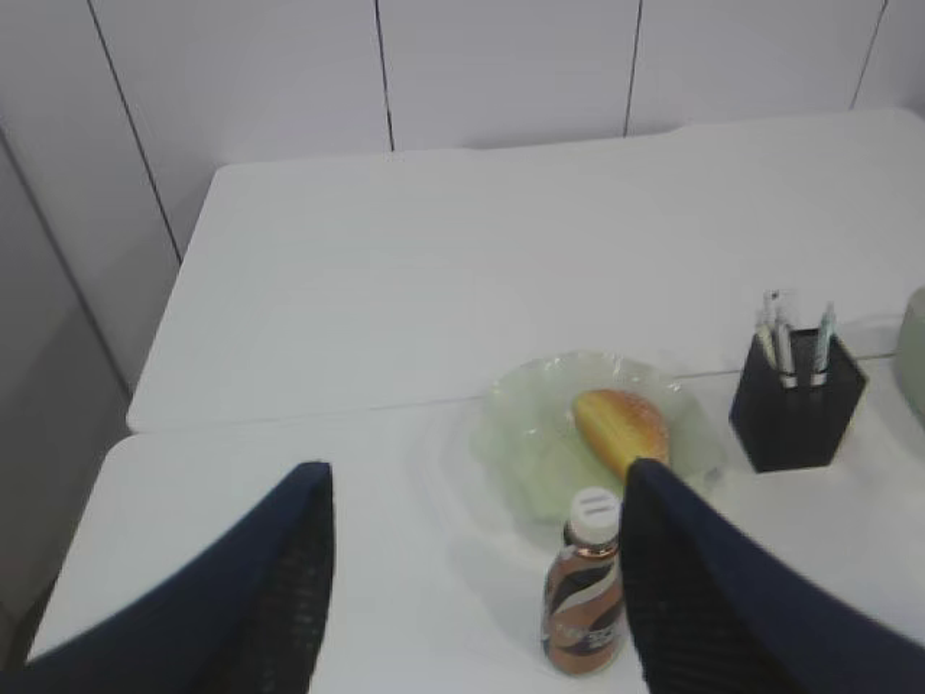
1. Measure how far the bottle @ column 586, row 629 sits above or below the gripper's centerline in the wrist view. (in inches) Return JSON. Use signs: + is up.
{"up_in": -11.4}
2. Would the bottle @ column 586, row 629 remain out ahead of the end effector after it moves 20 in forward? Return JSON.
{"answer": false}
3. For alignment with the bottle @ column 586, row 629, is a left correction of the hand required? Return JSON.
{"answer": false}
